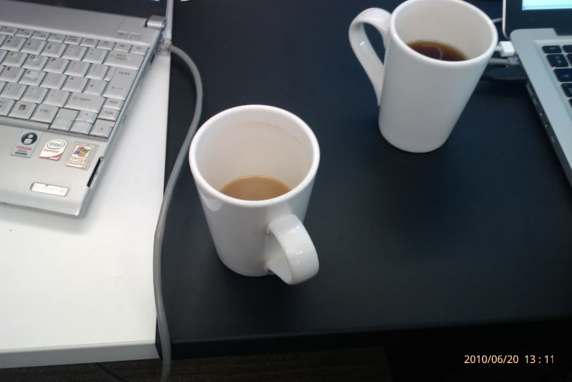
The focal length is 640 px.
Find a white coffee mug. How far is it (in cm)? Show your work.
Pixel: (259, 219)
Edges: (241, 107), (285, 282)
Apparent span = √((285 - 241)² + (282 - 107)²) = 180 px
True span ≈ 12.0 cm
Depth = focal length · true span / apparent span = 640 · 12.0 / 180 = 42.7 cm
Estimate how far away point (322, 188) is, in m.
0.496
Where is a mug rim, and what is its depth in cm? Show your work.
Pixel: (253, 202)
Edges: (189, 158), (319, 154)
Apparent span = √((319 - 189)² + (158 - 154)²) = 130 px
True span ≈ 8.2 cm
Depth = focal length · true span / apparent span = 640 · 8.2 / 130 = 40.4 cm
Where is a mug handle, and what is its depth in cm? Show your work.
Pixel: (366, 47)
Edges: (368, 9), (378, 104)
Apparent span = √((378 - 368)² + (104 - 9)²) = 96 px
True span ≈ 7.6 cm
Depth = focal length · true span / apparent span = 640 · 7.6 / 96 = 50.7 cm
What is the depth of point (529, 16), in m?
0.566
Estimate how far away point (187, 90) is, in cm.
54.9
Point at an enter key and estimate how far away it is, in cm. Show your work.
Pixel: (121, 84)
Edges: (109, 97), (132, 70)
Apparent span = √((132 - 109)² + (97 - 70)²) = 35 px
True span ≈ 2.9 cm
Depth = focal length · true span / apparent span = 640 · 2.9 / 35 = 53.0 cm
